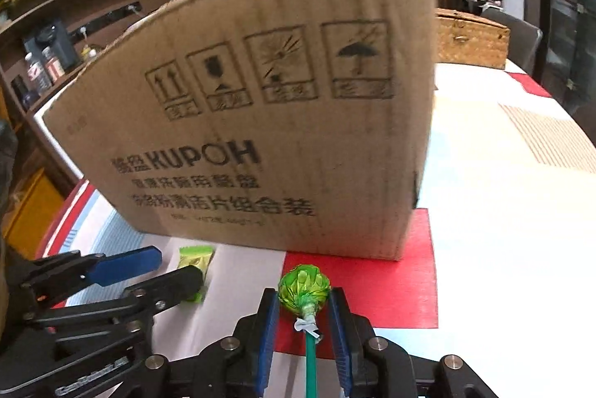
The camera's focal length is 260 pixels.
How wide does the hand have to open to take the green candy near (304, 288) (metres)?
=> 0.023 metres.
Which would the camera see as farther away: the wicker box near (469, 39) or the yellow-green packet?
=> The wicker box.
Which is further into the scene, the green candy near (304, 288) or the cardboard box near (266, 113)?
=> The green candy.
